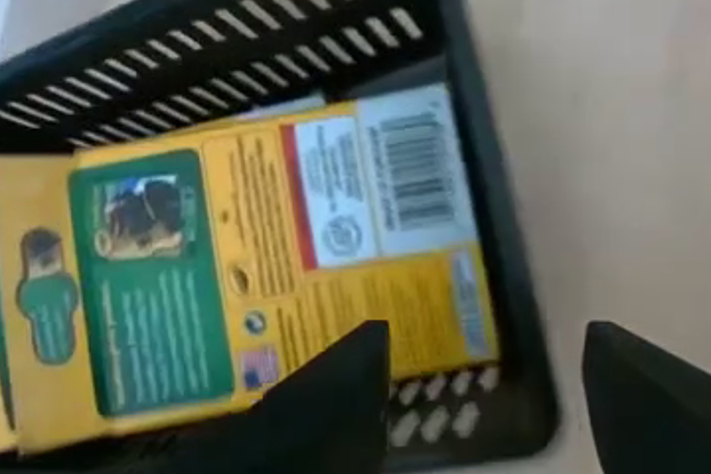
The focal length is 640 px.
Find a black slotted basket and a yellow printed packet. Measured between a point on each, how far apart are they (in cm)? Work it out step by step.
Black slotted basket: pixel (326, 12), depth ≈ 15.1 cm
Yellow printed packet: pixel (208, 245), depth ≈ 15.7 cm
Difference across the image ≈ 6.3 cm
Depth difference = 15.7 - 15.1 = 0.6 cm
Total distance = √(difference across the image² + depth difference²) = √(6.3² + 0.6²) = 6.3 cm
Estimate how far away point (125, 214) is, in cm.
15.8
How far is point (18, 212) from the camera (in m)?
0.15
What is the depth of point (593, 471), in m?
0.16
